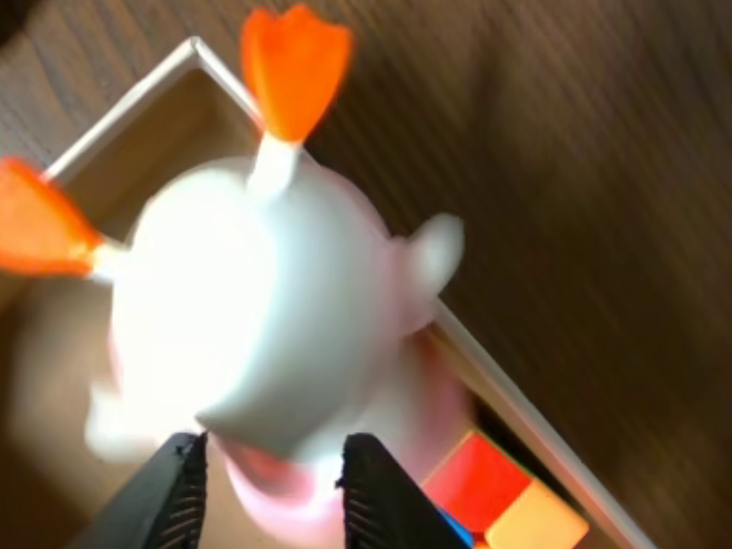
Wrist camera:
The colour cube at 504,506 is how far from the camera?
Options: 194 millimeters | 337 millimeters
194 millimeters

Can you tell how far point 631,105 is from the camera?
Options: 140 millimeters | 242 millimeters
242 millimeters

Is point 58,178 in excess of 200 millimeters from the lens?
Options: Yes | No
No

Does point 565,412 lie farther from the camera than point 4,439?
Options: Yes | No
Yes

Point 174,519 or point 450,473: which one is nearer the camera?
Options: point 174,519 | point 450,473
point 174,519

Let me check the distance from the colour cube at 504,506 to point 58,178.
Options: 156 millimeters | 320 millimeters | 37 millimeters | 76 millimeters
156 millimeters

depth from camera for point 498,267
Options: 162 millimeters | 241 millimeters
241 millimeters

